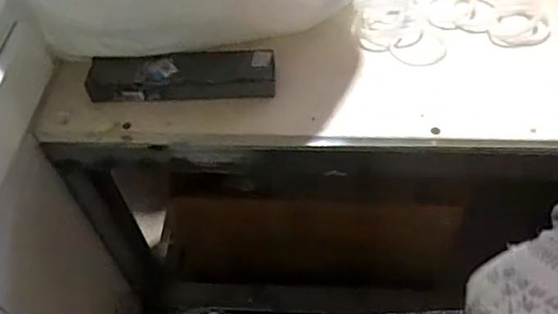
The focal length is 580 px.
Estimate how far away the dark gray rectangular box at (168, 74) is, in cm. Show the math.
Edge pixels: (85, 79), (275, 73)
Real size ≈ 21.3 cm
Size in the image = √((275 - 85)² + (79 - 73)²) = 190 px
Distance = focal length · real size / size in the image = 580 · 21.3 / 190 = 65.0 cm
